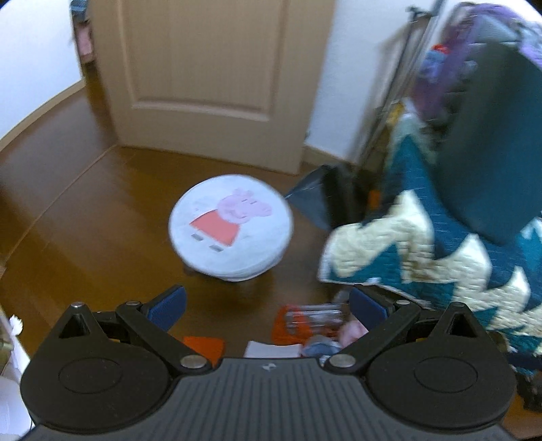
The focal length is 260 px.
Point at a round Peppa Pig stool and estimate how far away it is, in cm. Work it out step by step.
Pixel: (232, 225)
Edges: (173, 208), (287, 244)
Apparent span = sqrt((287 - 173)^2 + (244 - 208)^2) = 120 px
True span: about 27.9 cm
Distance from the camera = focal length * true span / apparent span = 260 * 27.9 / 120 = 60.5 cm
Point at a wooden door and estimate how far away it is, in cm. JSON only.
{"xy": [210, 78], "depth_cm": 68.0}
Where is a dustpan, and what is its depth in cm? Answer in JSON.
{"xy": [322, 200], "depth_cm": 84.9}
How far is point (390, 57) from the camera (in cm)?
55.5
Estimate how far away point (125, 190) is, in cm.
81.9
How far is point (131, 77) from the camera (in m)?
0.69
